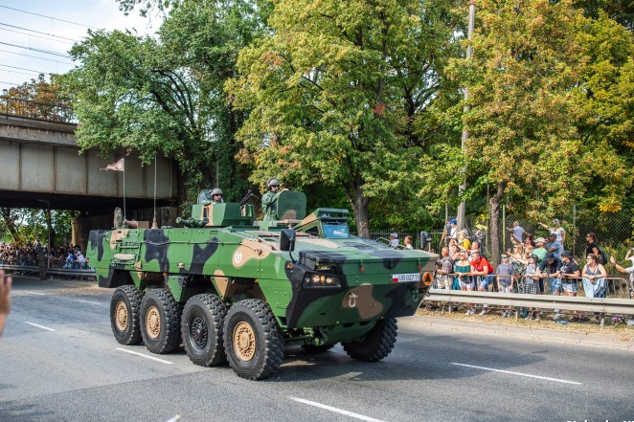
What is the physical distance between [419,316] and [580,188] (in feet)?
21.3

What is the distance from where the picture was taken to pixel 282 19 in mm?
23788

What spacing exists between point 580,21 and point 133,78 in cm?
1847

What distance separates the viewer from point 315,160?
22.9 metres

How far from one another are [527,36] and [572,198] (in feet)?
14.8

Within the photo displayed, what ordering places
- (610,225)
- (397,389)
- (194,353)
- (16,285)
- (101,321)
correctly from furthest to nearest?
(16,285), (610,225), (101,321), (194,353), (397,389)

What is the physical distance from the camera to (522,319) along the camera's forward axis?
14.0 meters

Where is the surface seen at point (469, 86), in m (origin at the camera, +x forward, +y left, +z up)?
(18.64, -4.30, 3.50)

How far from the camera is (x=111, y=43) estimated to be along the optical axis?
93.8 ft

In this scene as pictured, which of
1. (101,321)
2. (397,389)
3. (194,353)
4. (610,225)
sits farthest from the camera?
(610,225)

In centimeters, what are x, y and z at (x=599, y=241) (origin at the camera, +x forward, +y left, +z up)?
(2017, -858, -93)

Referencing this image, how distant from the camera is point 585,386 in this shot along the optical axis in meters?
8.26

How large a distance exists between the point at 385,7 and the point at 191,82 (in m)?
11.7

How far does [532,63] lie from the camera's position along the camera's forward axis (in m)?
18.0

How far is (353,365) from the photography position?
9.77m

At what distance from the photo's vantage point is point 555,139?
681 inches

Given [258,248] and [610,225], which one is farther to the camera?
[610,225]

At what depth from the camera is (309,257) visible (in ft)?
26.5

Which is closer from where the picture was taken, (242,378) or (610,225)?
(242,378)

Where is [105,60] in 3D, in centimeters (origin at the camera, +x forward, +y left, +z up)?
(2853, 911, 649)

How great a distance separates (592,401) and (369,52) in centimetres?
1706

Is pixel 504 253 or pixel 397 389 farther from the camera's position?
pixel 504 253

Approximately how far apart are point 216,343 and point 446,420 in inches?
146
